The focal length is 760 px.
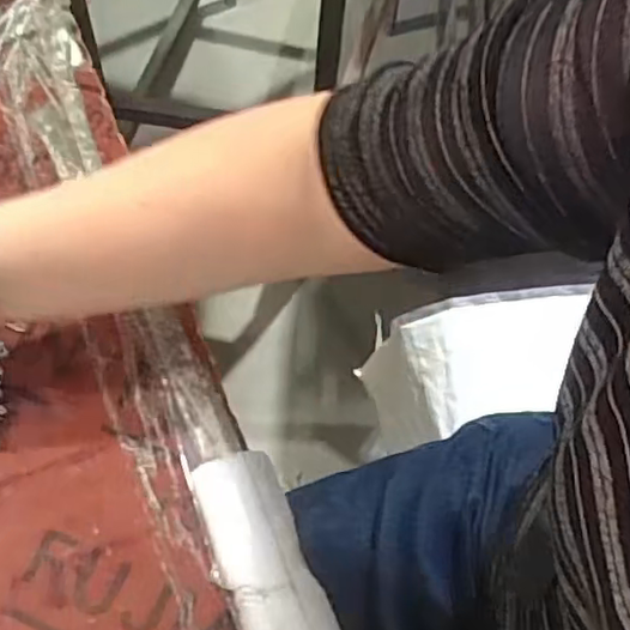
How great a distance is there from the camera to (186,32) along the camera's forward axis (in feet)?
4.466

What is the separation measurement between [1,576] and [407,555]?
0.278m

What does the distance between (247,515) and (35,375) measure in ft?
0.485

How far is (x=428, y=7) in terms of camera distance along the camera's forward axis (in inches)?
66.33

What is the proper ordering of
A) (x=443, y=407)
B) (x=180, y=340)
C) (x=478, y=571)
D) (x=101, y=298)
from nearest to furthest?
(x=101, y=298), (x=180, y=340), (x=478, y=571), (x=443, y=407)

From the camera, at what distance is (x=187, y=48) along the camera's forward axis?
1.383m

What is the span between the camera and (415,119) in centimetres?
31.1

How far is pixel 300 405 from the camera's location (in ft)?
3.784

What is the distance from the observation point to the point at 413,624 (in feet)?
1.716

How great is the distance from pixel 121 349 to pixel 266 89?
1.143 meters

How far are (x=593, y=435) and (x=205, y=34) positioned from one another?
1.346m

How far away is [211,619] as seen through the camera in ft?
1.180

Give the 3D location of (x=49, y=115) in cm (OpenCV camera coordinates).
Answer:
(-17.8, -13.1, 50.8)

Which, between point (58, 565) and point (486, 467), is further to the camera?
point (486, 467)

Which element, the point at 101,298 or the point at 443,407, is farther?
the point at 443,407

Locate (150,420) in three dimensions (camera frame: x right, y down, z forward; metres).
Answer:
(-0.092, 0.059, 0.410)

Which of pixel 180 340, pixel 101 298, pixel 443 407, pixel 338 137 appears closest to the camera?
pixel 338 137

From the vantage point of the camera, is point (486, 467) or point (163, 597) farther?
point (486, 467)

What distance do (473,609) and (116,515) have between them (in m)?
0.264

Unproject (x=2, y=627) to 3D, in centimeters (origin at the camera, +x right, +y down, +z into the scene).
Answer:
(-15.6, 15.7, 35.0)

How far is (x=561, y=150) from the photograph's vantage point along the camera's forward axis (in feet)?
0.888

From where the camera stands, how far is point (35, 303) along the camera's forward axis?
0.369m

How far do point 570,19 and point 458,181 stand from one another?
0.063 meters
